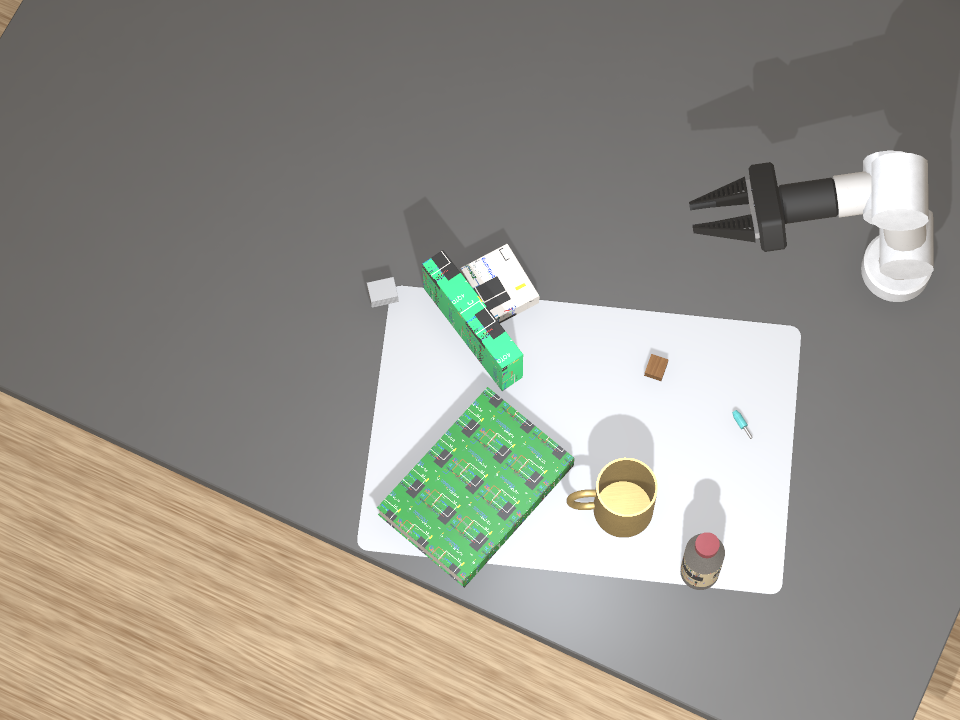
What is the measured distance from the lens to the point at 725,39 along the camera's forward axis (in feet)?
11.587

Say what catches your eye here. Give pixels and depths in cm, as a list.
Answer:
- block [656,367]: 335.4 cm

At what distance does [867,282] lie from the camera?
3.391 metres

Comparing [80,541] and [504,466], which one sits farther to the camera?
[80,541]

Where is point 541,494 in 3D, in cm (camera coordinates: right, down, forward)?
(7.9, 17.4, 327.5)

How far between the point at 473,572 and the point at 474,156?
23.43 inches

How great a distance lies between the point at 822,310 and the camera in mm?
3394

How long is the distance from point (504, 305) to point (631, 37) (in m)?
0.448

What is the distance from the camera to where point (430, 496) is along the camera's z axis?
327.5 centimetres

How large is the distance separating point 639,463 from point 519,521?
0.581 ft

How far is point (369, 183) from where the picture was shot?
11.357 ft

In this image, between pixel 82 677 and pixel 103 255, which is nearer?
pixel 103 255

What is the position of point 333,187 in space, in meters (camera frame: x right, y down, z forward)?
(-0.200, -0.235, 3.460)

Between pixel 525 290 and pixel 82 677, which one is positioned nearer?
pixel 525 290

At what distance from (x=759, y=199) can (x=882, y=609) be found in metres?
0.549

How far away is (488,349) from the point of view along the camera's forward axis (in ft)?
10.761

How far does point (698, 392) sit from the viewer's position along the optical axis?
335.5cm

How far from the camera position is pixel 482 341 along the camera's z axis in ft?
10.773
